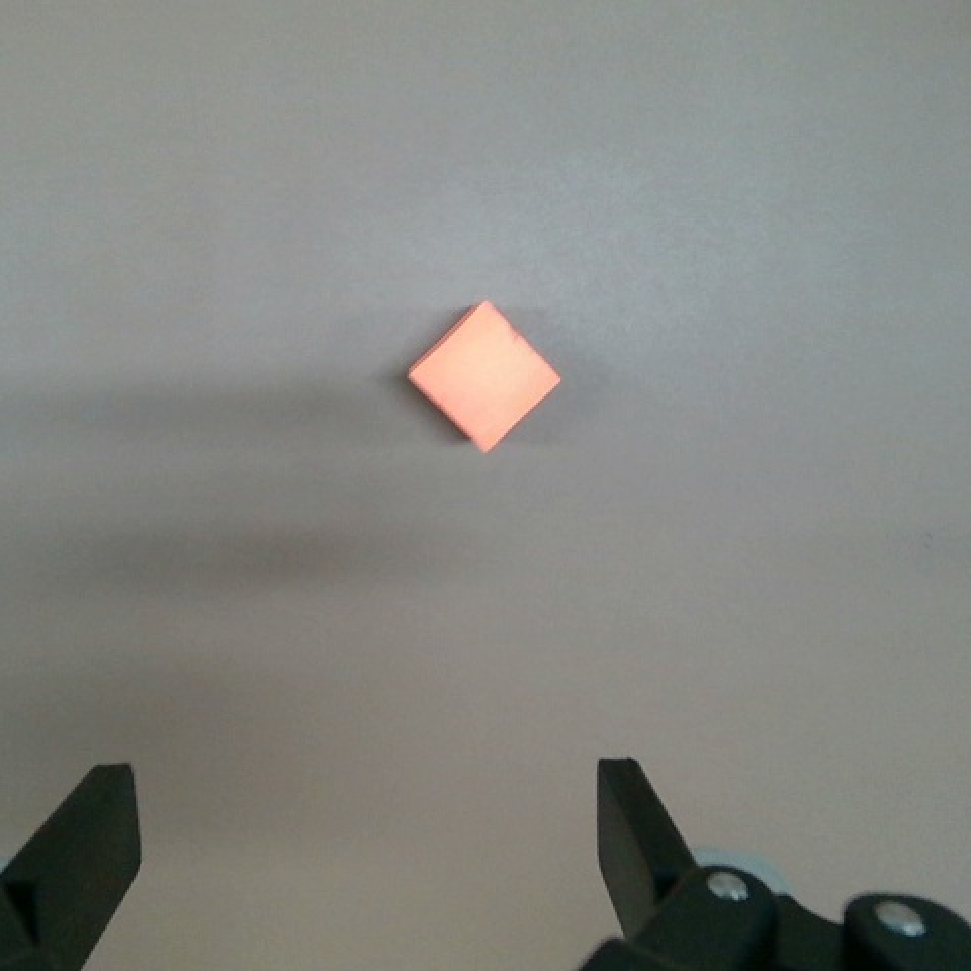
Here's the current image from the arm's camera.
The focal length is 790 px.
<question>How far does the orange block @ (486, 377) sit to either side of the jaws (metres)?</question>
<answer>Right by 0.052 m</answer>
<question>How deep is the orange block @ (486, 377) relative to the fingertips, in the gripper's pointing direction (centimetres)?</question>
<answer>29.8 cm</answer>
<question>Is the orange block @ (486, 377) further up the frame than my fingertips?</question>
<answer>Yes</answer>
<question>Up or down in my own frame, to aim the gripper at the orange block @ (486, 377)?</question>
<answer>Up</answer>
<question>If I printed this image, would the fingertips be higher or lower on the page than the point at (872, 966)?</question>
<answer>Higher</answer>
